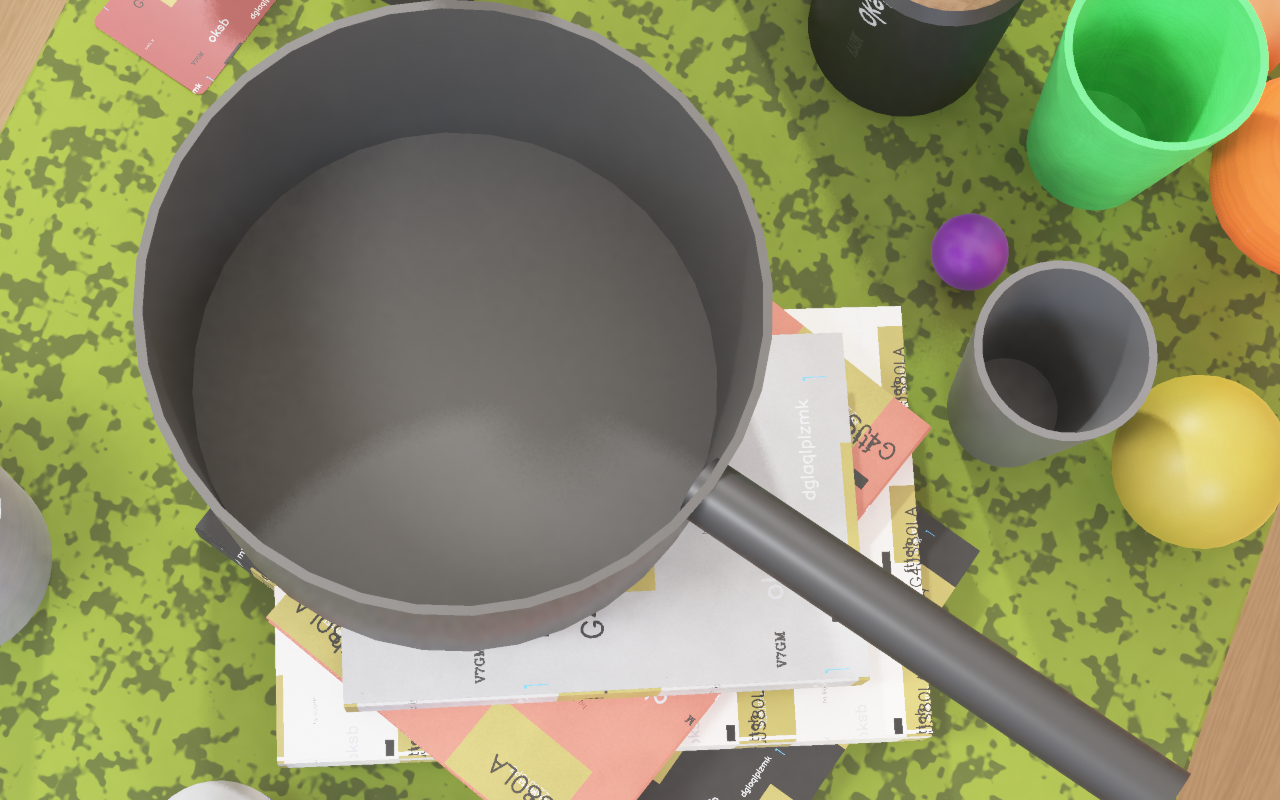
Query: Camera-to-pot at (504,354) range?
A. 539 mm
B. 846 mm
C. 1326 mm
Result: B
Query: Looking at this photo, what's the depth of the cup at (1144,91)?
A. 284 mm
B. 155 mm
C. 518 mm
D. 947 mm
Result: D
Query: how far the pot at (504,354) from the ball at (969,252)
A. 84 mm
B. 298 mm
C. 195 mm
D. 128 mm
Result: C
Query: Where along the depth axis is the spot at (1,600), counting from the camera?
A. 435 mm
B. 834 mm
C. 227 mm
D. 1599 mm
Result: B
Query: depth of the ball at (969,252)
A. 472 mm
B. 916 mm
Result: B
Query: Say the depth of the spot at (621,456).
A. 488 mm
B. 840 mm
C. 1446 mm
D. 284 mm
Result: B
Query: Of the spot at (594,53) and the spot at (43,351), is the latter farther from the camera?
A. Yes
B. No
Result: A
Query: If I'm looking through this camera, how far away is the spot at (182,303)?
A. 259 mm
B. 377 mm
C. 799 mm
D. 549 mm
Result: C
